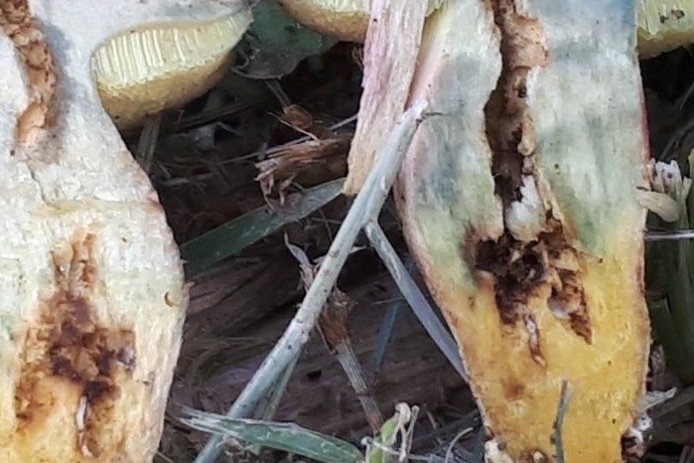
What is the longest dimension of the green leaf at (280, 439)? About 2.0 centimetres
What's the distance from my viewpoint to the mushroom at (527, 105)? About 17.9 centimetres
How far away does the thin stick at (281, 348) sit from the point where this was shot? About 16.8 centimetres
